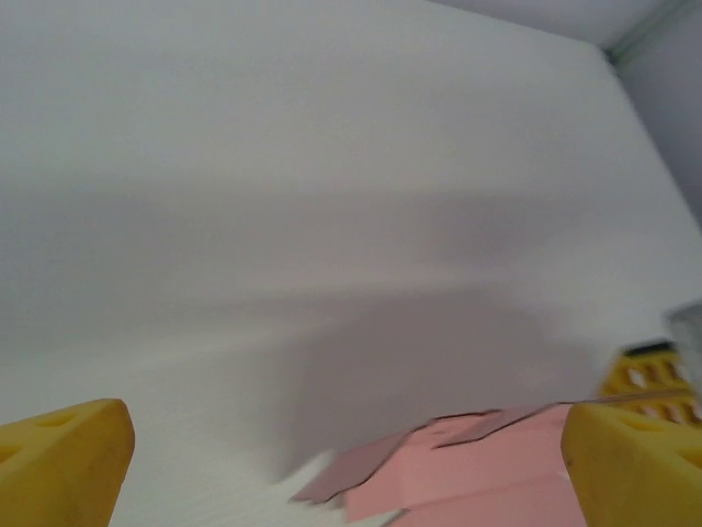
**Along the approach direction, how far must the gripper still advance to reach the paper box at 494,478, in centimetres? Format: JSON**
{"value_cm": 14.2}

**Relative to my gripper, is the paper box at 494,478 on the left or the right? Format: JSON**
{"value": "right"}

